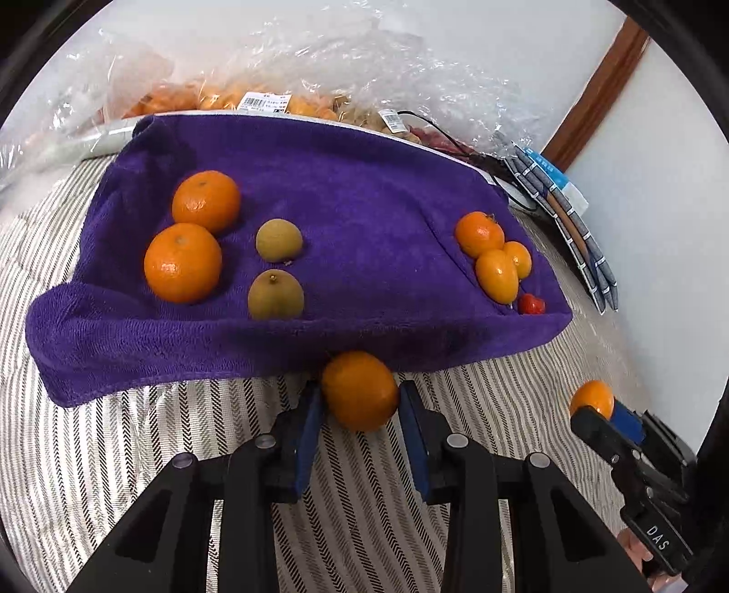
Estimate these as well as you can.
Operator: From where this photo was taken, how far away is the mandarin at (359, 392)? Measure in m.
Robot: 0.11 m.
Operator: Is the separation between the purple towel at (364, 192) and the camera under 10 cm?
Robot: no
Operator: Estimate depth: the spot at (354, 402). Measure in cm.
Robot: It's 11 cm away.
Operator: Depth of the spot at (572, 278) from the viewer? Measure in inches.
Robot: Depth: 13 in.
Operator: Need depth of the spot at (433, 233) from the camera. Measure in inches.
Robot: Approximately 9 in.
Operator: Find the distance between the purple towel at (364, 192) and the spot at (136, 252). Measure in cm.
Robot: Best guess: 18 cm.
